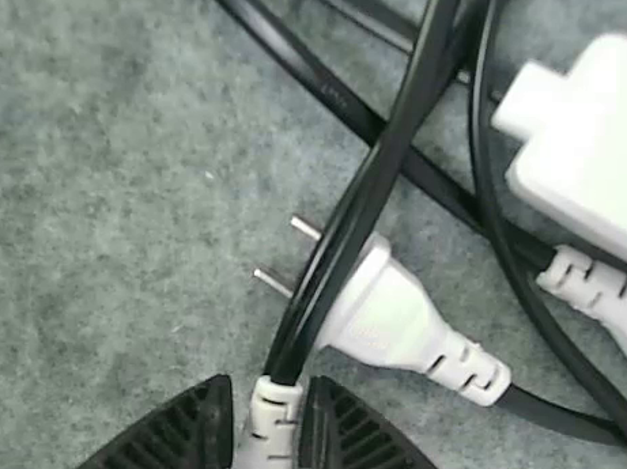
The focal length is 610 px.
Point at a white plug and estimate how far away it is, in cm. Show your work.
Location: (384, 322)
Endpoints: (343, 290), (509, 372)
Span in the image = √((509 - 343)² + (372 - 290)²) = 185 px
Physical span ≈ 3.7 cm
Distance = focal length · physical span / span in the image = 610 · 3.7 / 185 = 12.2 cm
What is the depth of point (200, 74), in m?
0.120
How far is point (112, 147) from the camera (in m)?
0.124
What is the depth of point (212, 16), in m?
0.117
